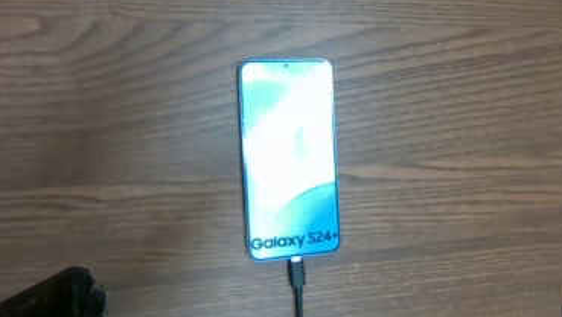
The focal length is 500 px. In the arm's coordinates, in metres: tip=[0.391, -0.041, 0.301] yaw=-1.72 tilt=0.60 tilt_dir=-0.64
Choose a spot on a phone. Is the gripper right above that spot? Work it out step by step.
Phone: at (284, 84)
Spot straight below the gripper: (220, 186)
Gap right in the image ≈ 0.047 m
Gap up in the image ≈ 0.082 m
Image right, in the arm's axes = (cos(yaw), sin(yaw)) = (cos(-1.72), sin(-1.72)) = (-0.149, -0.989)
Image up, in the arm's axes = (-sin(yaw), cos(yaw)) = (0.989, -0.149)
Move = gap right × image right + gap up × image up = 0.047 × (-0.149, -0.989) + 0.082 × (0.989, -0.149) = (0.074, -0.059) m
Target = tip + move = (0.391, -0.041) + (0.074, -0.059) = (0.465, -0.100) m
Distance to move = √(0.074² + (-0.059)²) = 0.095 m
Lined up (within 0.02 m)? 0.095 ≥ 0.02, so no
